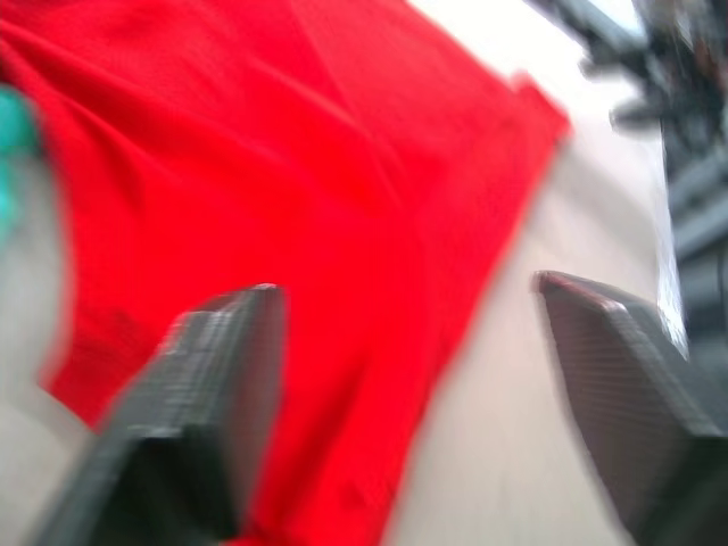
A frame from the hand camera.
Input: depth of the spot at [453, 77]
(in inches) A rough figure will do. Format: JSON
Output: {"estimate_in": 14}
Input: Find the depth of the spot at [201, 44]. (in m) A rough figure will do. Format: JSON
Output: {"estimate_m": 0.24}
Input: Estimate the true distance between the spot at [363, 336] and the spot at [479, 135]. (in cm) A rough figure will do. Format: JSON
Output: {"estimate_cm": 20}
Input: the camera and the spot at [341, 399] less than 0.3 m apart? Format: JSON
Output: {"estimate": true}
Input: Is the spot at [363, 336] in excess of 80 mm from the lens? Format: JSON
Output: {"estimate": true}
